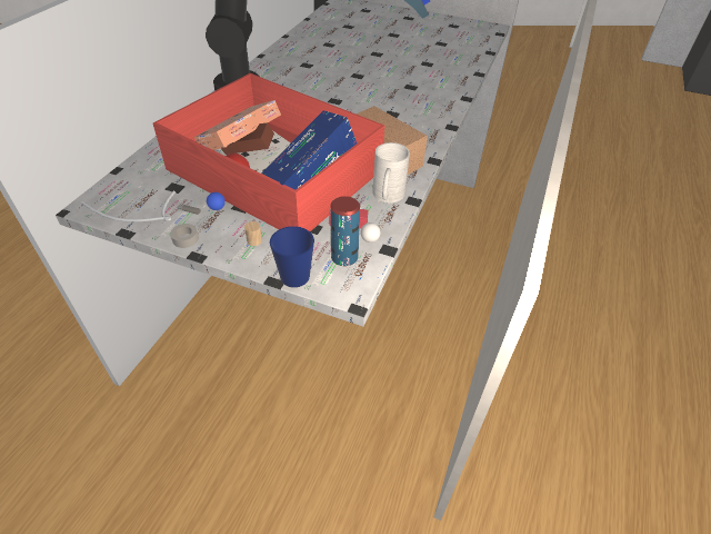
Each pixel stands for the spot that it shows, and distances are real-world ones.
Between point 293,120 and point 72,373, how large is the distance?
3.565 ft

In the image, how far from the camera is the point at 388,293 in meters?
1.900

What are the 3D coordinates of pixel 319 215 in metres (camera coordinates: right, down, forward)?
(-0.074, -0.106, 1.050)

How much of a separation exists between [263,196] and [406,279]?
1028 mm

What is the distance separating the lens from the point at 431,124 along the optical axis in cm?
135.4

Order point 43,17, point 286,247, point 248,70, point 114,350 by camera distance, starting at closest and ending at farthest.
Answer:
point 286,247
point 43,17
point 248,70
point 114,350

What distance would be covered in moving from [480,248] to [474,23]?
0.838 meters

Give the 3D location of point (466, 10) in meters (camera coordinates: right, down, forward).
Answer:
(0.403, -0.934, 1.865)

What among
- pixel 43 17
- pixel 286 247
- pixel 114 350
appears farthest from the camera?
pixel 114 350

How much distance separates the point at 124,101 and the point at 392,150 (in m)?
0.704

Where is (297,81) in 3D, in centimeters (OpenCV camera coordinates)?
(-17.1, -54.3, 150.1)

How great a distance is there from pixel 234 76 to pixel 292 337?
847mm

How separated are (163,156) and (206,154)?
16.8 centimetres

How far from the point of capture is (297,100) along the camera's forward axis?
4.007 feet

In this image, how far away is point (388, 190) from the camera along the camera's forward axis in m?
1.096

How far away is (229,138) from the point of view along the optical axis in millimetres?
1077

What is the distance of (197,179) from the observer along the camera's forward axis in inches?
44.33

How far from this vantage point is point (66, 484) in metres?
1.390

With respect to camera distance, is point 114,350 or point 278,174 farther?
point 114,350

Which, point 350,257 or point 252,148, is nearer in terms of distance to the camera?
point 350,257

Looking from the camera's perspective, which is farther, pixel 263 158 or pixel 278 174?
pixel 263 158

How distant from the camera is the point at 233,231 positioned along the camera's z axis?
1041mm

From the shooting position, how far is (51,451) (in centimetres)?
145.3
